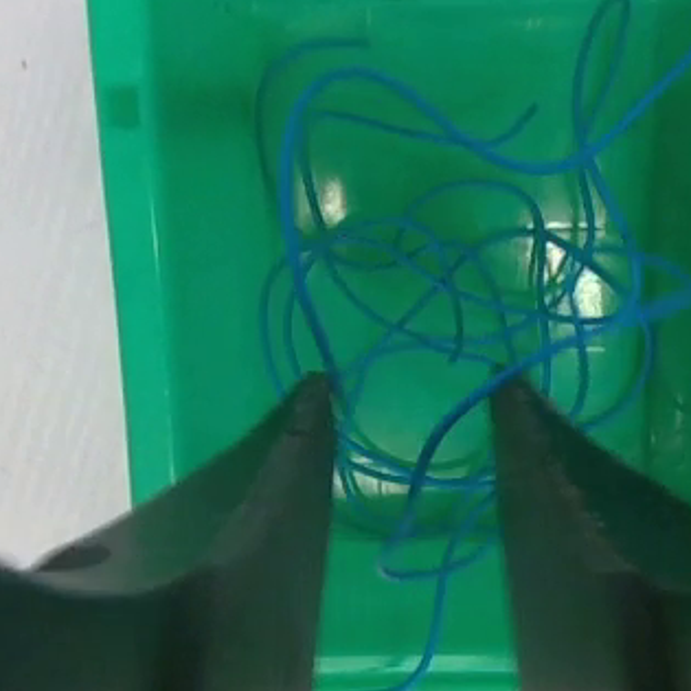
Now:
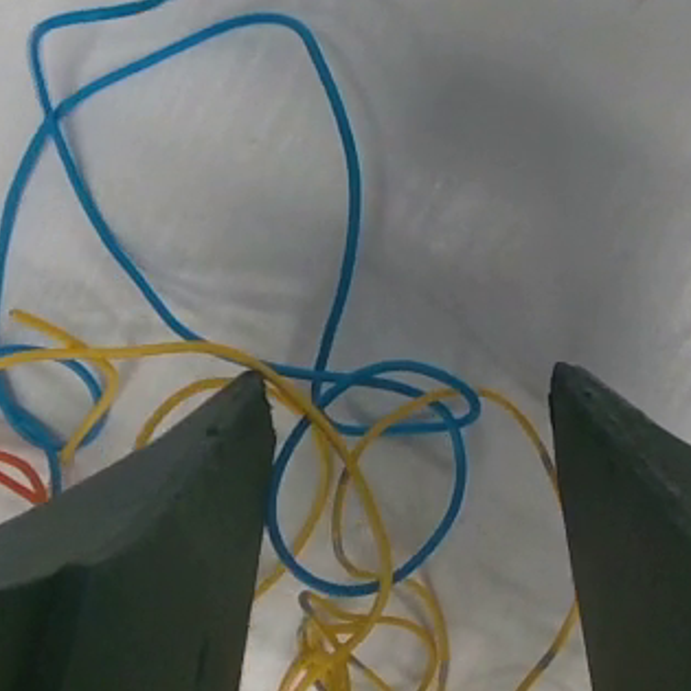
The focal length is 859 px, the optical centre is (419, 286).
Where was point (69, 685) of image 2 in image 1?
on the gripper
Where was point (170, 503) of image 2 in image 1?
on the gripper
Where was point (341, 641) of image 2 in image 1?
out of view
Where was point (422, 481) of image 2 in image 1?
out of view
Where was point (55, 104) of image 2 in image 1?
out of view
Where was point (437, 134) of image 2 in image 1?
out of view
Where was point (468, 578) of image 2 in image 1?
out of view
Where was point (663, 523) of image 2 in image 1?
on the gripper
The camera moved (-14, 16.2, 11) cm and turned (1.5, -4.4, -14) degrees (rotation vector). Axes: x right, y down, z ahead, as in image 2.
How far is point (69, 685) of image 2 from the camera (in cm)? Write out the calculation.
Same point in image 1: it moves with the camera, so can't triangulate
Depth ≈ 6.4 cm
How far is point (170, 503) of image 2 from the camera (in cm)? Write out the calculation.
Same point in image 1: it moves with the camera, so can't triangulate
Depth ≈ 9.0 cm
